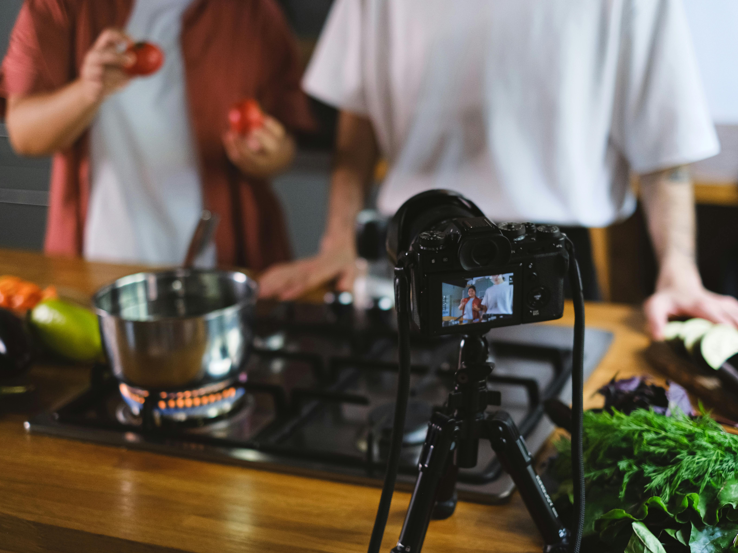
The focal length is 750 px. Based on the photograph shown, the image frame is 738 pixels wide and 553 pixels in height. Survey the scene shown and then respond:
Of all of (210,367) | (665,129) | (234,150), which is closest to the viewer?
(210,367)

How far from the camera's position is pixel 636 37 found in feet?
4.02

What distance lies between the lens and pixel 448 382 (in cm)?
92

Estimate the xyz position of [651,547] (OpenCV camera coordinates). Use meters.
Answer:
(0.20, 0.19, 0.53)

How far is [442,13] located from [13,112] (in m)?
0.76

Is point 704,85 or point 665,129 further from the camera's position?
point 704,85

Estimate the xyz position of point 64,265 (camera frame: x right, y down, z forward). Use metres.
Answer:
(-0.56, -0.02, 1.40)

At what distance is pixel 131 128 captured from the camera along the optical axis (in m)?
1.52

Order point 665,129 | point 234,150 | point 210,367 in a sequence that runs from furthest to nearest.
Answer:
point 234,150 → point 665,129 → point 210,367

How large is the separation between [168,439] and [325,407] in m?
0.18

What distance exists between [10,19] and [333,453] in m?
0.87

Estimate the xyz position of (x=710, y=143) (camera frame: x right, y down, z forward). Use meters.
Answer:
(0.55, -0.21, 1.20)

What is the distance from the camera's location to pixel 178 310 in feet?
3.05

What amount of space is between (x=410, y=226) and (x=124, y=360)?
1.24 ft

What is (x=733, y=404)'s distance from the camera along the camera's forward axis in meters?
0.81

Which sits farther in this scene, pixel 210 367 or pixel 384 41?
pixel 384 41

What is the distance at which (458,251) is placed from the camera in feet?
1.60

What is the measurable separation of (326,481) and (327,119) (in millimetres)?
1855

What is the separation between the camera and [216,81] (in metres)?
1.58

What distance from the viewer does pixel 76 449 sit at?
79 cm

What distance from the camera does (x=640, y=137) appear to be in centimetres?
125

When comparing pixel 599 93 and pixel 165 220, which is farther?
pixel 165 220

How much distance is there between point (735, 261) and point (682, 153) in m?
0.97
